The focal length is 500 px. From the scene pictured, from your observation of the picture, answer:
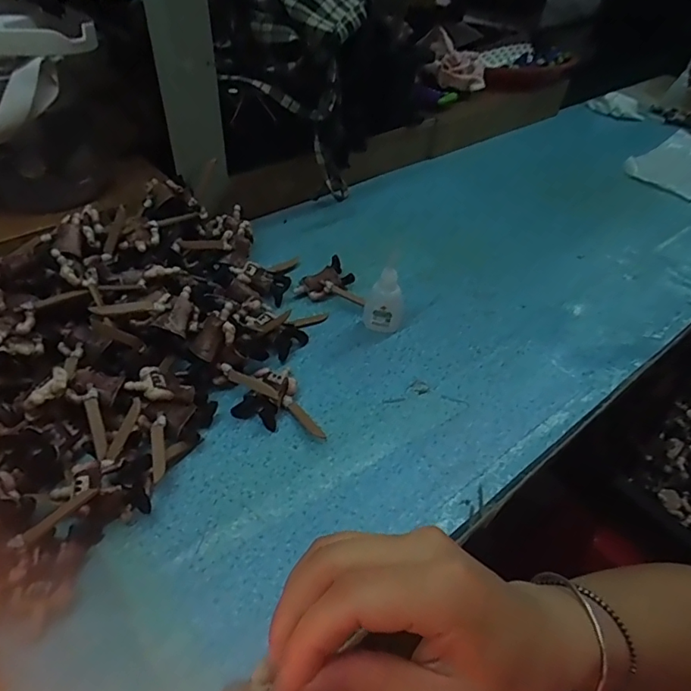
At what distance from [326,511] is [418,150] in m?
0.595

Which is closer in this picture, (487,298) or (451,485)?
(451,485)

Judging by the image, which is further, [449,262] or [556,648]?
[449,262]

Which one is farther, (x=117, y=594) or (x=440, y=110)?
(x=440, y=110)

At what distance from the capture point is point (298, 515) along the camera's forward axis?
34.9 cm

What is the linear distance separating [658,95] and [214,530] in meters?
1.191

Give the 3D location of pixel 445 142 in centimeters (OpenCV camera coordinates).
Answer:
(15.7, -31.9, 78.8)

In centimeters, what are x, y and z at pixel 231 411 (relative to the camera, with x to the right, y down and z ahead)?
(-9.1, 5.2, 39.9)

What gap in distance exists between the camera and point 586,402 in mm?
438

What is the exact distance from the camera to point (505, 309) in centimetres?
51.7

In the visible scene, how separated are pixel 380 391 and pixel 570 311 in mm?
240

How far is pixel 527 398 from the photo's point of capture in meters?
0.436

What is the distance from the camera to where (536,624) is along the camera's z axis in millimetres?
204

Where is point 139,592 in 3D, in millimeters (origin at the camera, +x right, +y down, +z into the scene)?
(-126, 151, 307)

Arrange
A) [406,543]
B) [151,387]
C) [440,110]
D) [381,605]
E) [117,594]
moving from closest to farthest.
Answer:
[381,605]
[406,543]
[117,594]
[151,387]
[440,110]

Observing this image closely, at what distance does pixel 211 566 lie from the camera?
32.1cm

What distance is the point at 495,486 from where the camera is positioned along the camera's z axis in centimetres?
37.7

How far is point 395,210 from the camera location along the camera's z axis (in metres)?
0.687

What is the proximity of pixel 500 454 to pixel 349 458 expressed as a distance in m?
0.120

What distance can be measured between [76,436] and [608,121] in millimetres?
1055

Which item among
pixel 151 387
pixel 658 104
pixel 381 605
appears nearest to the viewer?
pixel 381 605

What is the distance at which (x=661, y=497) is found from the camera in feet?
1.846

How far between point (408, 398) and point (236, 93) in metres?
0.338
